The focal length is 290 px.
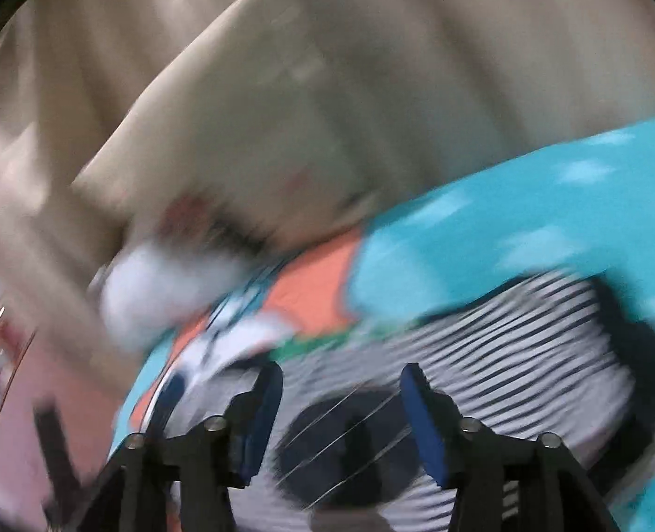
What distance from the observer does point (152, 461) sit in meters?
0.06

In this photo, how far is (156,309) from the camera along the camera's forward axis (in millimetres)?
441

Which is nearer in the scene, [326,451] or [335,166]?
[326,451]

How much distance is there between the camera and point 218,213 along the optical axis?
1.000 feet

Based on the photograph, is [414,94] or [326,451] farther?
[414,94]

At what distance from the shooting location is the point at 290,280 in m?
0.33

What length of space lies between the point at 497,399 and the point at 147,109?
361 millimetres

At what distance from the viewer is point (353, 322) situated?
0.21m

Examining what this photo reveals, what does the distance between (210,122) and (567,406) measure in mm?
321

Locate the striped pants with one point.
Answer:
(507, 345)

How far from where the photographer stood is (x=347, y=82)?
0.25 metres

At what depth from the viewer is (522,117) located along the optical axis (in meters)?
0.23

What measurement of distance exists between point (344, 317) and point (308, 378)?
0.190ft

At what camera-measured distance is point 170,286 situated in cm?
41.9

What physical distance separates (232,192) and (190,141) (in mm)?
72

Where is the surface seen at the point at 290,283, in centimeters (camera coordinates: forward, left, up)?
(32.4, 4.2, -1.9)

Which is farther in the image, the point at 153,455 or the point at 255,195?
the point at 255,195

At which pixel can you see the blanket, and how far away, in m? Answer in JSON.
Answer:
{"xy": [531, 204], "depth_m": 0.179}

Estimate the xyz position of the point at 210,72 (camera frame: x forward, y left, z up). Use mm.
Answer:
(193, 103, 170)
